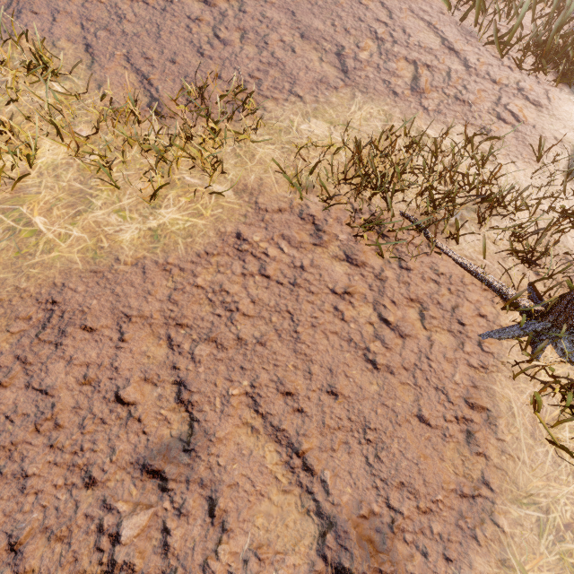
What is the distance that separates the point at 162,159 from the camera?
11.5 ft

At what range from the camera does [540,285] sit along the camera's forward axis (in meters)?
3.12

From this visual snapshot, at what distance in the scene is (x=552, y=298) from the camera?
263 cm

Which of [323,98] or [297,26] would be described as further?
[297,26]

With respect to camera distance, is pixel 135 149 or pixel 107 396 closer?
pixel 107 396

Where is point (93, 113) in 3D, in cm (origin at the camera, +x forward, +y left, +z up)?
(368, 248, 223)

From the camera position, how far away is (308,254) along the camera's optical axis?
3.03 m

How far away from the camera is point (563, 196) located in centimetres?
384

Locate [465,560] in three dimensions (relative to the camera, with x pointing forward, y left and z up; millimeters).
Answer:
(1789, -1110, -1708)

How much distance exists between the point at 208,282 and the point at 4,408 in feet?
5.36

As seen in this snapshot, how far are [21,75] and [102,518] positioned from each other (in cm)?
519

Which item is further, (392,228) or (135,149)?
(135,149)

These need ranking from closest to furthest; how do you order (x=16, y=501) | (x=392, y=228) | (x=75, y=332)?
(x=16, y=501), (x=75, y=332), (x=392, y=228)

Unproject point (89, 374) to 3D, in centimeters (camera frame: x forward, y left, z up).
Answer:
(212, 146, -64)

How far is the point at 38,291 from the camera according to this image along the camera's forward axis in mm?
2430

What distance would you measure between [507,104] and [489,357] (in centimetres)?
436

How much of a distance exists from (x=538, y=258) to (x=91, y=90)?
5.84m

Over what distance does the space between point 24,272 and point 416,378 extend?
11.5 feet

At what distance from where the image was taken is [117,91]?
12.8 feet

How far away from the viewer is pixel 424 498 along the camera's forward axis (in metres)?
1.95

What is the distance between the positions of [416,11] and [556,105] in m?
2.98

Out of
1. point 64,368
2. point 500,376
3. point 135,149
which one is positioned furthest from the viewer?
point 135,149

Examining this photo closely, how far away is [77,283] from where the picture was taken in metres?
2.51
